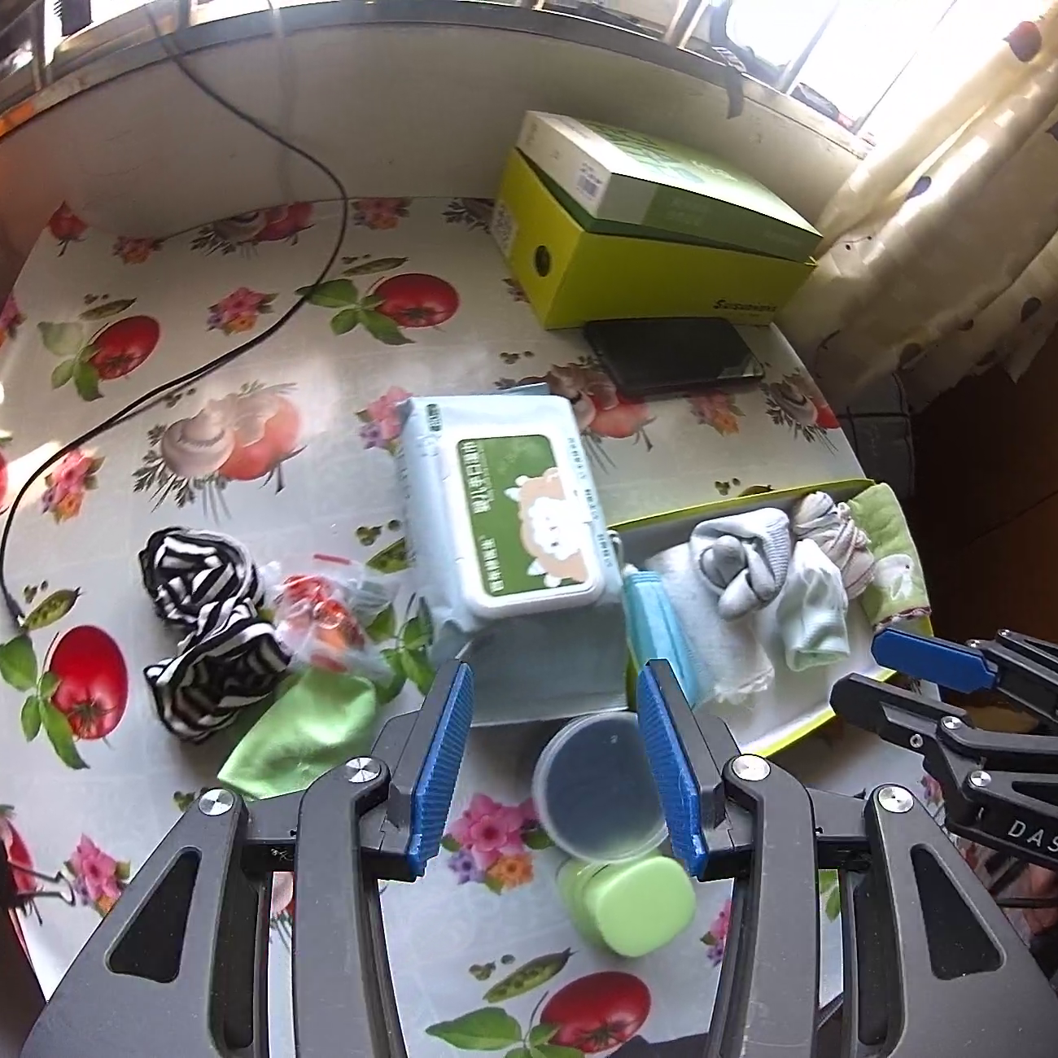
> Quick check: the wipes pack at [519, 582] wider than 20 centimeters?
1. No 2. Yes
1
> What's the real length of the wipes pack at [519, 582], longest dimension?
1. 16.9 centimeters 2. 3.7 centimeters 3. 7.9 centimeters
1
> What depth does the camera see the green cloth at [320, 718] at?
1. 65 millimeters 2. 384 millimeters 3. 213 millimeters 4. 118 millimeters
3
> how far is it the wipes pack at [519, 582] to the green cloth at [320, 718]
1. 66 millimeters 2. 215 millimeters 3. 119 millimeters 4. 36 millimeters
3
